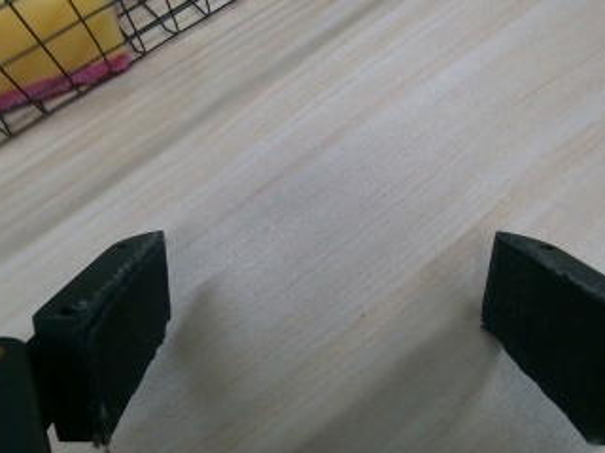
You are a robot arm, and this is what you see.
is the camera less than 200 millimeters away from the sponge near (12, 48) yes
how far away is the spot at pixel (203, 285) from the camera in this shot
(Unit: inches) 4.5 inches
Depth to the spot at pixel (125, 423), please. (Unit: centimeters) 10.2 centimeters
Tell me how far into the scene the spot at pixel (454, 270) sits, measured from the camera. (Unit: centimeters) 11.2 centimeters
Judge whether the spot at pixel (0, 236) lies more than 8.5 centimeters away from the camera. yes
